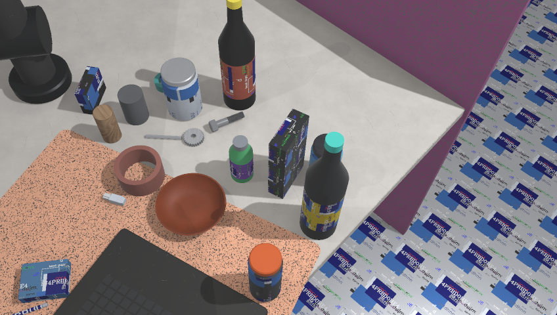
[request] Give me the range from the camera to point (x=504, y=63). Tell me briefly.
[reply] Approximately 229.4 centimetres.
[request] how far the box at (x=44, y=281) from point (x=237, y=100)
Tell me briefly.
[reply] Roughly 54.2 centimetres in a straight line.
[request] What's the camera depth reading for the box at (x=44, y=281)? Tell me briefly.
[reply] Depth: 98.4 centimetres.
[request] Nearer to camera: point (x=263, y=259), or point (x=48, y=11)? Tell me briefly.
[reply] Should be point (x=263, y=259).
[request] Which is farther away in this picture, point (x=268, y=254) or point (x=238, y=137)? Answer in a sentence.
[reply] It would be point (x=238, y=137).
